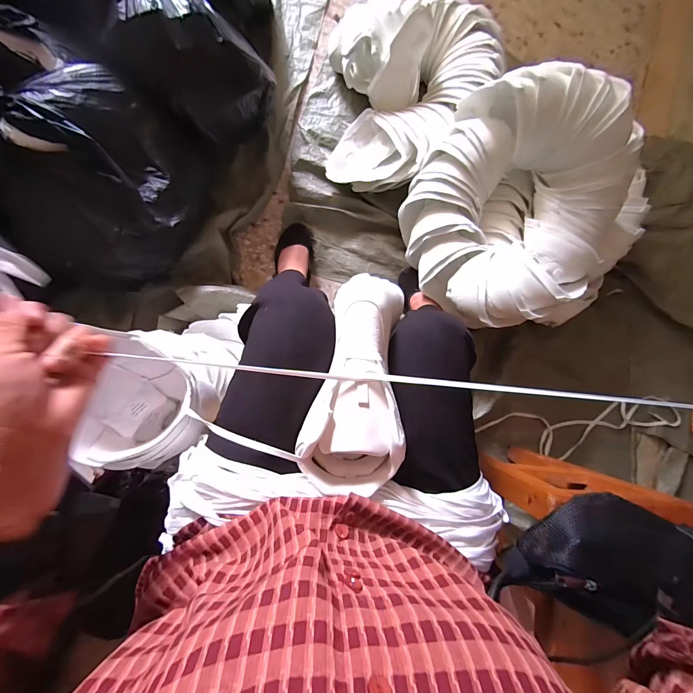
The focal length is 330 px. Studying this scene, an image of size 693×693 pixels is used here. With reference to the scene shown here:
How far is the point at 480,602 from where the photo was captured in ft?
0.766

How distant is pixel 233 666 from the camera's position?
173 millimetres

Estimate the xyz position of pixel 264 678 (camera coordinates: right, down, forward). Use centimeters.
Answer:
(-4.1, 16.7, 16.6)

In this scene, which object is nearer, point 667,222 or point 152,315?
point 152,315

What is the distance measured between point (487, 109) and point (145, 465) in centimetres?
97.1

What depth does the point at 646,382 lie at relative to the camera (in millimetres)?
967

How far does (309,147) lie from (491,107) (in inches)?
17.77

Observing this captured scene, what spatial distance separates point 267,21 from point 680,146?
1.280m

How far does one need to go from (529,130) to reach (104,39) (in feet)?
2.709

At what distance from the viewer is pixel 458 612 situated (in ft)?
0.715

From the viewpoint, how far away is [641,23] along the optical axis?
1078 mm

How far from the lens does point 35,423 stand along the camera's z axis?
0.234m

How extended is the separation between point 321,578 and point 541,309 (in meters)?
0.666

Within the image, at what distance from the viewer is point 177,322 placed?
2.481ft

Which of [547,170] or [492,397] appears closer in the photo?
[547,170]

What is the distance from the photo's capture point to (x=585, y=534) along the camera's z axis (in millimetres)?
397

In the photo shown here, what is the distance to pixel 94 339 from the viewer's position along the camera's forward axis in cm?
28.0

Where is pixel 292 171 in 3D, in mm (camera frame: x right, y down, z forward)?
(-145, -473, 892)

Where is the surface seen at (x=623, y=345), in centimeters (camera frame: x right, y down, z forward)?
(79.0, -0.3, 94.4)

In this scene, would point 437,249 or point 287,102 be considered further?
point 287,102

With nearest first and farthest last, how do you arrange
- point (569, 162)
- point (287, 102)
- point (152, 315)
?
point (569, 162) → point (152, 315) → point (287, 102)

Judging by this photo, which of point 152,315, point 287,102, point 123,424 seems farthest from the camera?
point 287,102

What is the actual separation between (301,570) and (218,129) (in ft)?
2.612
